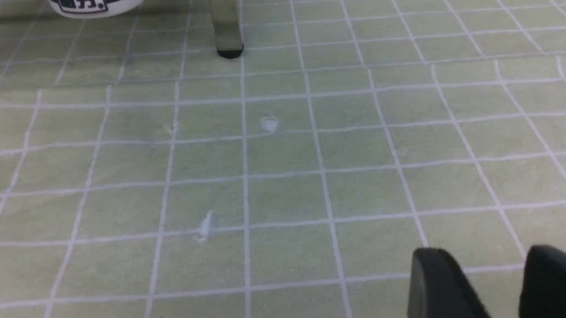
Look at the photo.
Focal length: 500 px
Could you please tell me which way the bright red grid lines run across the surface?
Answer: The grid lines are actually pale or whitish rather than bright red, and they run both across the picture and away from the camera.
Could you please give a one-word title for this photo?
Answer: Tiles
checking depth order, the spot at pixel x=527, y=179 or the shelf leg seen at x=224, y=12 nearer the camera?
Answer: the spot at pixel x=527, y=179
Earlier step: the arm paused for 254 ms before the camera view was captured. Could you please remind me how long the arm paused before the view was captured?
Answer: 254 ms
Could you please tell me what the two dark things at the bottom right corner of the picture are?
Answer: They appear to be the fingers of the gripper.
